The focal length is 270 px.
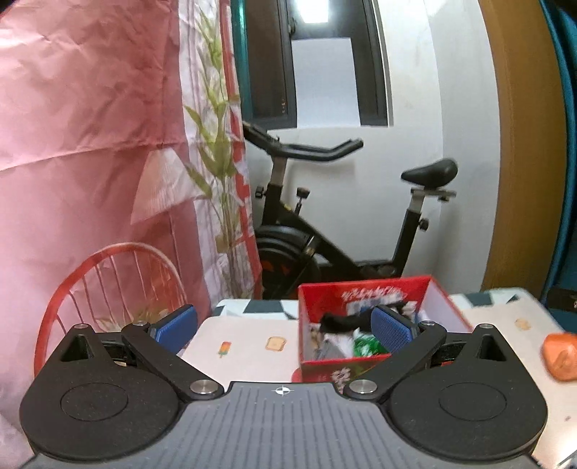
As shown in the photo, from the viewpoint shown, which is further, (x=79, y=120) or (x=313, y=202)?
(x=313, y=202)

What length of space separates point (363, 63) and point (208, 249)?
1.276 meters

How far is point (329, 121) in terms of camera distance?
1.323 m

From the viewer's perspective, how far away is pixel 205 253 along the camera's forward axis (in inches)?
26.99

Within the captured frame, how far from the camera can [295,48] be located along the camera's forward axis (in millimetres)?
1215

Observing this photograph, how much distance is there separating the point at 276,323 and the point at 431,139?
1159mm

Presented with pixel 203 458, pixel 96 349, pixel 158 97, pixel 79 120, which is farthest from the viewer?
pixel 158 97

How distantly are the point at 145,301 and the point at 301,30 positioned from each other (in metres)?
1.537

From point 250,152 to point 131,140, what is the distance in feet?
3.204

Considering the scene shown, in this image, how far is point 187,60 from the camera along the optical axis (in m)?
0.515

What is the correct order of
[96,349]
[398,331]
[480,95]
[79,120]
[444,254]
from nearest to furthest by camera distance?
[96,349] → [398,331] → [79,120] → [480,95] → [444,254]

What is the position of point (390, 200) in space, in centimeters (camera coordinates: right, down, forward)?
(54.2, -21.9, 128.3)

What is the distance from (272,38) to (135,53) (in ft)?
4.100

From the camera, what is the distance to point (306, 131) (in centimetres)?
126.5

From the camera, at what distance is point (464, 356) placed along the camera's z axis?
66 mm

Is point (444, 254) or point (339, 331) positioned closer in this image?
point (339, 331)

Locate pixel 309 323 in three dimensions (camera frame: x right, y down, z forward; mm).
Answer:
(58, 177, 585)

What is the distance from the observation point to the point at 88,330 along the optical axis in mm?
79

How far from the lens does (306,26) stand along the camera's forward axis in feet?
3.784

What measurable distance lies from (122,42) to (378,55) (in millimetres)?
1328

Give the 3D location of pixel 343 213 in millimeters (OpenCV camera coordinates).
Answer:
(305, -154, 1348)

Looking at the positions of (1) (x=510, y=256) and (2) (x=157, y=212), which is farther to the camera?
(1) (x=510, y=256)

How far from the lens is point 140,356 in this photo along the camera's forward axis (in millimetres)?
73
